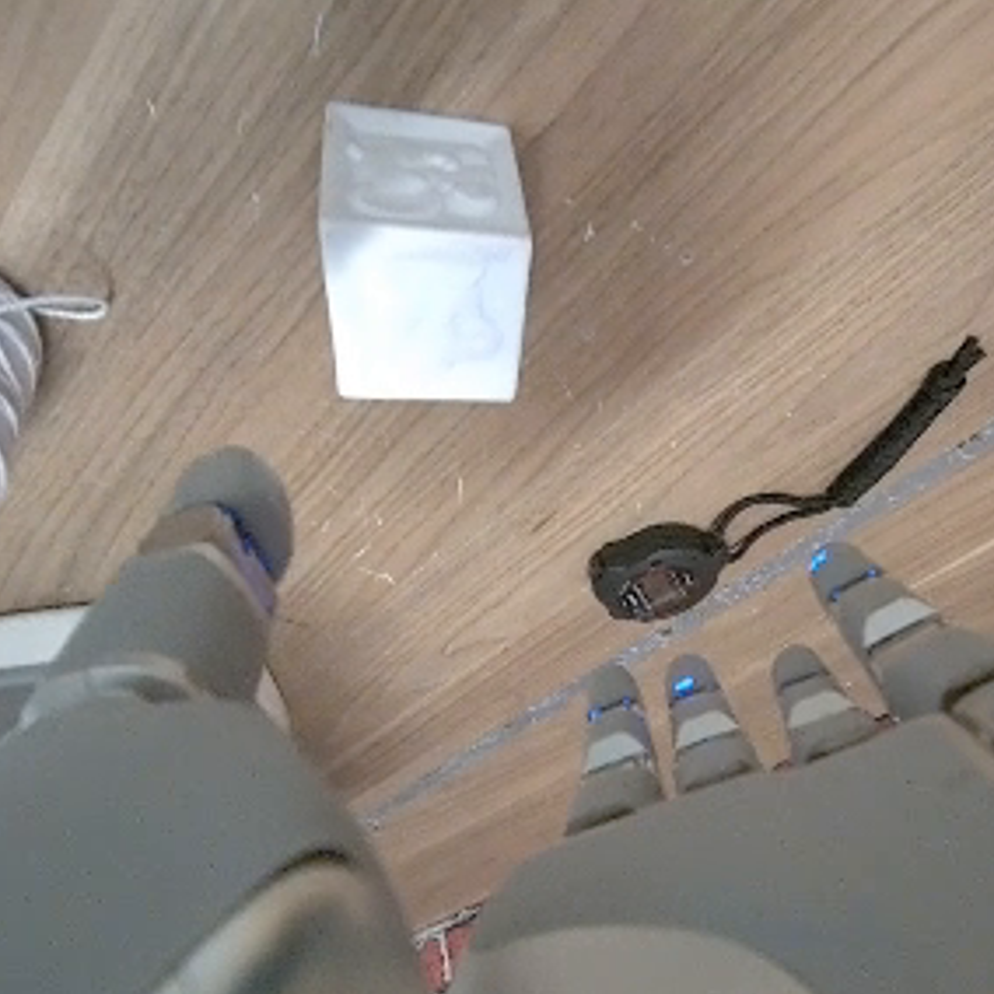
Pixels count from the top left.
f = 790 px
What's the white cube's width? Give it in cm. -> 5.0 cm
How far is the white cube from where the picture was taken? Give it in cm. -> 19.5 cm
